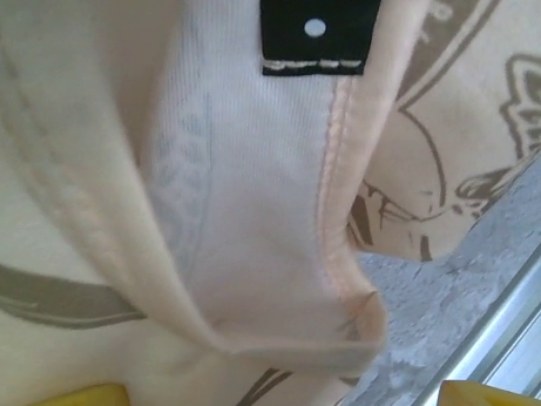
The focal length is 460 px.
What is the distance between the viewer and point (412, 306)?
0.562 feet

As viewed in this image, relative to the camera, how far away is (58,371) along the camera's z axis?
3.08 inches

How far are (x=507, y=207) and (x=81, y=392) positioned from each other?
167mm

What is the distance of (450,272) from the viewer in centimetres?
17.6

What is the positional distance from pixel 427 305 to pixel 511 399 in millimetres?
98

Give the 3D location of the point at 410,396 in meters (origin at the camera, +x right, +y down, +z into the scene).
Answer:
(0.054, 0.075, 0.174)

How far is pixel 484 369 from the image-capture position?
0.185 metres

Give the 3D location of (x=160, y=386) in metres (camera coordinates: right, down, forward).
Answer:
(-0.022, 0.037, 0.091)

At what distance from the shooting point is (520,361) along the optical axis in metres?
0.191

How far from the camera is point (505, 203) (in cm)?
18.2

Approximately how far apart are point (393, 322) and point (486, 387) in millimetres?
87

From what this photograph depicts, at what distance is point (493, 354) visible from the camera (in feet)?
0.610

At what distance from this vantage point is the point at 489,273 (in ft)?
0.598

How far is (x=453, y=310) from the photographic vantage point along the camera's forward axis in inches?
6.99

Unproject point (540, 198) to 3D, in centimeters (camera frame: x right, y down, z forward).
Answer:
(11.1, -0.2, 18.8)
